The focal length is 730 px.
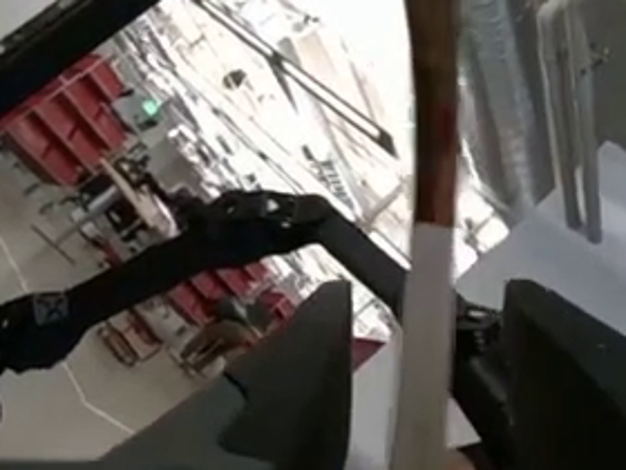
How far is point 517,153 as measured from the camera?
11.748ft

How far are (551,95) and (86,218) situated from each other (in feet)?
11.32

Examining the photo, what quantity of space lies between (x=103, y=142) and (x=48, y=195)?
57.4 centimetres

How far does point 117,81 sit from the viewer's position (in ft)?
16.35

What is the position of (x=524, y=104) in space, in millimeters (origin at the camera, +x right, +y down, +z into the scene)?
(1022, -632, 3399)

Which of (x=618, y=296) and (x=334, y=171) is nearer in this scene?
(x=618, y=296)

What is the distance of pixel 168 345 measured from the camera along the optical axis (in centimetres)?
544.8

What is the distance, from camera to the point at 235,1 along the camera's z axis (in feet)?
15.71

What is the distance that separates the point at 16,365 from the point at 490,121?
3.02m

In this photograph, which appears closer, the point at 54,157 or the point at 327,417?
the point at 327,417

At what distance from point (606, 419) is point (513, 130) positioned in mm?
3596

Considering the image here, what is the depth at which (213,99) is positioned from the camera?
490.5cm

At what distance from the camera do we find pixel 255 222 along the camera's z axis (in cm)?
75.5

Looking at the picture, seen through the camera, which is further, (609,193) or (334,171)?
(334,171)

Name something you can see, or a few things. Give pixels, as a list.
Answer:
- spoon (421, 117)

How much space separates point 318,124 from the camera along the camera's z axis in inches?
189.45

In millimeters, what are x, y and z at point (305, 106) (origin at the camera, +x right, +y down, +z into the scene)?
(-46, -860, 4809)

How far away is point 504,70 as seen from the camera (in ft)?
10.73
